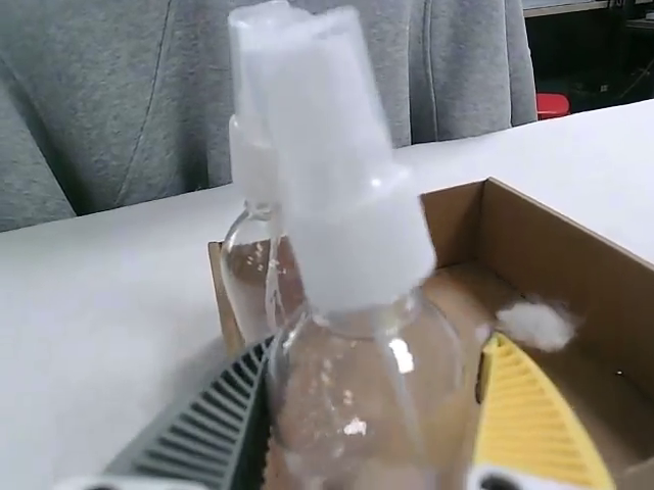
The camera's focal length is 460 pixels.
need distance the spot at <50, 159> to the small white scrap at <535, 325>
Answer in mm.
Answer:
~369 millimeters
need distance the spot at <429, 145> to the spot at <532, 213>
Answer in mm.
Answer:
~241 millimeters
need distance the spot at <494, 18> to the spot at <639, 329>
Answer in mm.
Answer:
~326 millimeters
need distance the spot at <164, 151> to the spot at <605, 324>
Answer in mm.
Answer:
~330 millimeters
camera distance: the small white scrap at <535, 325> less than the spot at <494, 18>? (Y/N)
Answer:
Y.
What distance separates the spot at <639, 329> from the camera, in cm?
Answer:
Around 17.5 centimeters.
